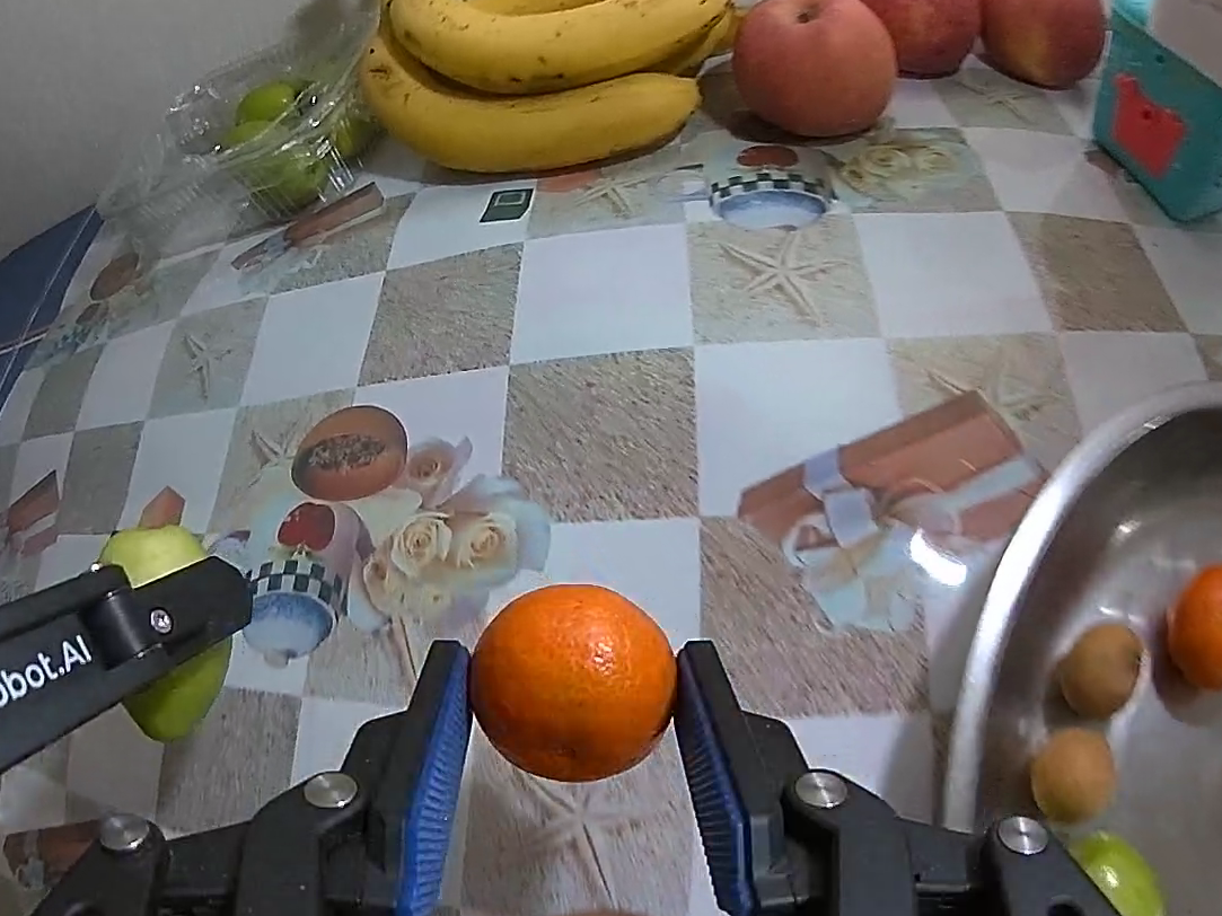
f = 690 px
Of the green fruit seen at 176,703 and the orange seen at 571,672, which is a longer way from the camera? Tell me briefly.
I think the green fruit.
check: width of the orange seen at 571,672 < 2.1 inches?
yes
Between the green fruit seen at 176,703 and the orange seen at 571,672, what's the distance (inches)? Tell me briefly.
The distance is about 4.0 inches.
